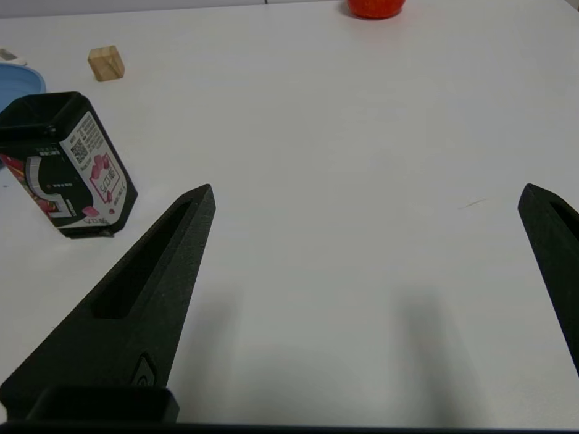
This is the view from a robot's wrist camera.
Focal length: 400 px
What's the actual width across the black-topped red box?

55 mm.

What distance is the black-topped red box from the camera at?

217 mm.

